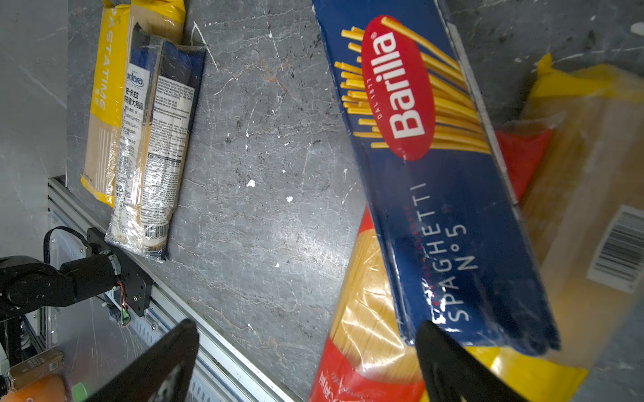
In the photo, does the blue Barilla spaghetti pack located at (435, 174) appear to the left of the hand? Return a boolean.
False

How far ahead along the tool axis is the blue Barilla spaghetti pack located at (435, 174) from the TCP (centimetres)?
Approx. 5.2 centimeters

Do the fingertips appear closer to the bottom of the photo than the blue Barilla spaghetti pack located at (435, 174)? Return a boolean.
True

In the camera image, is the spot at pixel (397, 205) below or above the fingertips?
Above

